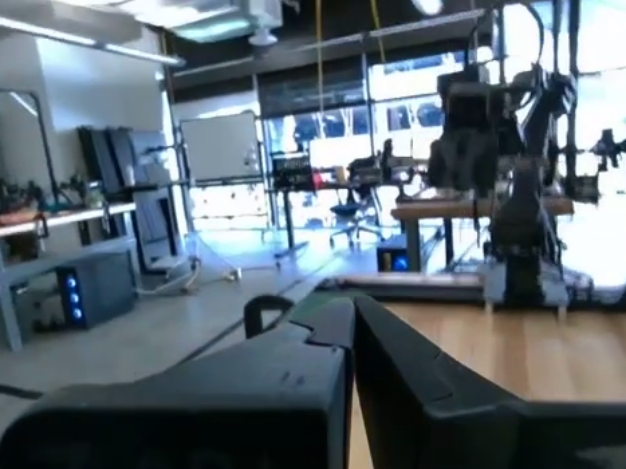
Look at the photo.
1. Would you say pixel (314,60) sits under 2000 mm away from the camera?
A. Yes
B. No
B
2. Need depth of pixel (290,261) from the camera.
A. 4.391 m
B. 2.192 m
A
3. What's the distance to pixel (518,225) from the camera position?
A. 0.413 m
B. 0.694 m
B
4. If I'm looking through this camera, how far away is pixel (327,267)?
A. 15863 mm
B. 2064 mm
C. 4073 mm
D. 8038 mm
C
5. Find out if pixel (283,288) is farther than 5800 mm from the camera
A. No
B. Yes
A
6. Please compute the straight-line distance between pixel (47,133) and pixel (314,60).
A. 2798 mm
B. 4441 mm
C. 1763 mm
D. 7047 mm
A
